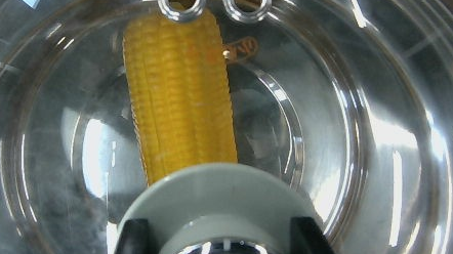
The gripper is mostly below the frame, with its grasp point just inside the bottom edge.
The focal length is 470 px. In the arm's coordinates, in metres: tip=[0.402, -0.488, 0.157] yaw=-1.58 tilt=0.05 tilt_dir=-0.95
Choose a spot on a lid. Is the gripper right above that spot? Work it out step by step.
Lid: pixel (368, 101)
Where the gripper would land: (218, 243)
Error right in the image ≈ 0.082 m
Error up in the image ≈ 0.037 m
Image right, in the arm's axes = (cos(yaw), sin(yaw)) = (cos(-1.58), sin(-1.58)) = (-0.009, -1.000)
Image up, in the arm's axes = (-sin(yaw), cos(yaw)) = (1.000, -0.009)
Move = error right × image right + error up × image up = 0.082 × (-0.009, -1.000) + 0.037 × (1.000, -0.009) = (0.036, -0.082) m
Target = tip + move = (0.402, -0.488) + (0.036, -0.082) = (0.438, -0.570) m
Length of the move = √(0.036² + (-0.082)²) = 0.090 m
Lined up (within 0.02 m)? 0.090 ≥ 0.02, so no
